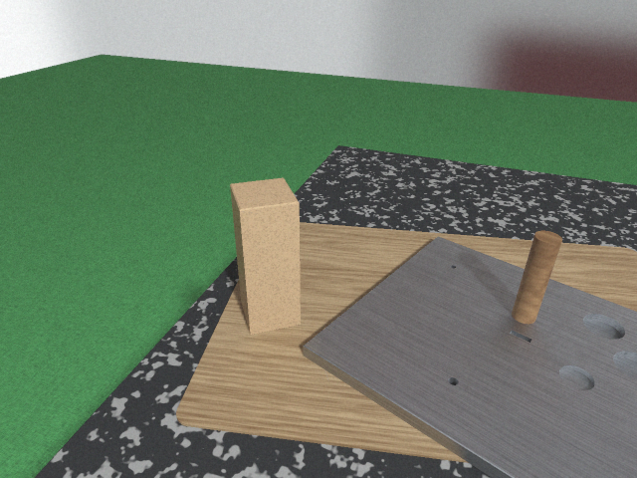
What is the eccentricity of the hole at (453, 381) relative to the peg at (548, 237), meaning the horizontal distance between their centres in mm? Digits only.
89

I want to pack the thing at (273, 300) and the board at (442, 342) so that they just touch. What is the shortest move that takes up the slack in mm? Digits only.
21

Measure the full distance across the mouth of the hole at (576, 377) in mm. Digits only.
20

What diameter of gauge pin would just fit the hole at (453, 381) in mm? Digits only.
6

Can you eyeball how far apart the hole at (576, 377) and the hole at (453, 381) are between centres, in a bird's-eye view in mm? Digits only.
77

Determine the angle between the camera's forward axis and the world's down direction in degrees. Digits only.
59

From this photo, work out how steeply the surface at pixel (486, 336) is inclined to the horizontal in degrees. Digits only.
0

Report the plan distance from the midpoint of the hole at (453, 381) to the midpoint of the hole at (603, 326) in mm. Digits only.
128

